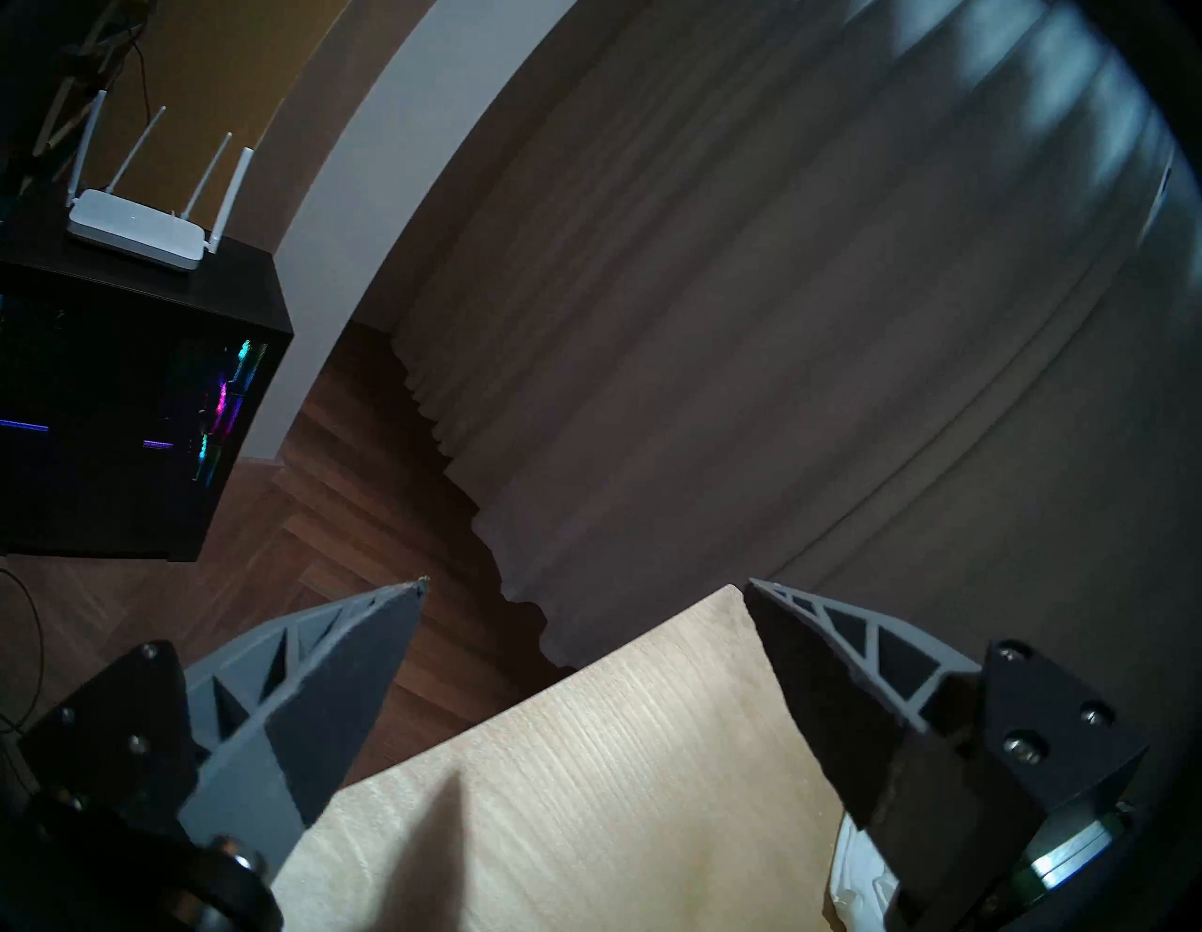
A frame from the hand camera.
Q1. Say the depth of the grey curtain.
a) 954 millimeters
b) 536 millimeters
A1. a

